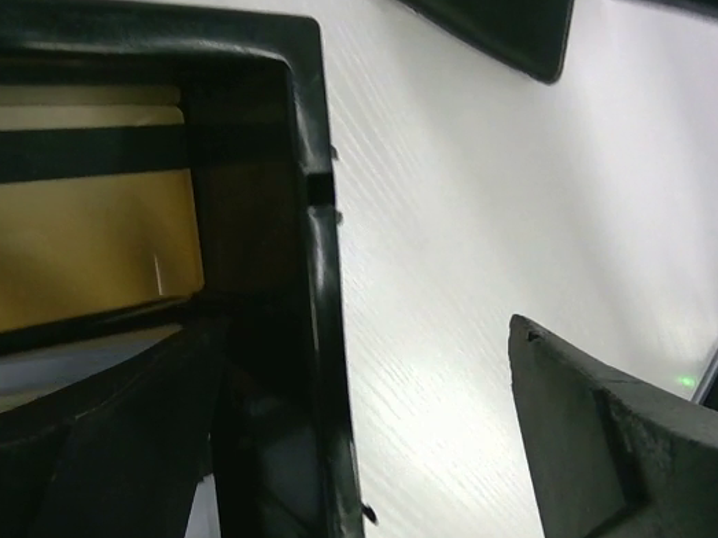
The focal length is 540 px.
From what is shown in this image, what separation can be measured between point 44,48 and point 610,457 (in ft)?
0.371

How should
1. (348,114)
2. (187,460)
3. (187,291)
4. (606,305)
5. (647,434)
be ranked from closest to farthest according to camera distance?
(647,434), (187,460), (187,291), (348,114), (606,305)

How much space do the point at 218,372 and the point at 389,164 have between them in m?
0.111

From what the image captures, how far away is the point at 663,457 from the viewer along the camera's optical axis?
0.071 metres

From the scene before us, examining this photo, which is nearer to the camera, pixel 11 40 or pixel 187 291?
pixel 11 40

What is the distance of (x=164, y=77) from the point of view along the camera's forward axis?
0.404 ft

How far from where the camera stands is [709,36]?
0.361 metres

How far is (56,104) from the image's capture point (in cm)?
12.9

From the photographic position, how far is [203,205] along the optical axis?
0.487ft

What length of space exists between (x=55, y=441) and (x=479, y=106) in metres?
0.217

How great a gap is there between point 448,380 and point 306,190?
0.533 feet

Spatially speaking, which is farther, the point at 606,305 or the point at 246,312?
the point at 606,305

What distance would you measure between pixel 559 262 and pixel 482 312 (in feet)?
0.209

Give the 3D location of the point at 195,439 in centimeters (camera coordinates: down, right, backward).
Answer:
(4.0, -3.8, -12.6)

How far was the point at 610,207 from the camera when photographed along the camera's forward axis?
0.314 metres

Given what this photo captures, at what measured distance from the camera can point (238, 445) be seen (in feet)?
0.504

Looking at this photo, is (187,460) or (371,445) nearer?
(187,460)

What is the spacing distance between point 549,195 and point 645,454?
0.725 ft

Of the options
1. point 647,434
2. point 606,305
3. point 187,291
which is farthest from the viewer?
point 606,305

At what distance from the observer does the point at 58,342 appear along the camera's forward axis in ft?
0.466

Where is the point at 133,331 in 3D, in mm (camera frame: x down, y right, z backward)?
(18, -64, -153)

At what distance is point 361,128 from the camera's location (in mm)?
205

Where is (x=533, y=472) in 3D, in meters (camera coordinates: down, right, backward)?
(0.048, 0.041, -0.127)
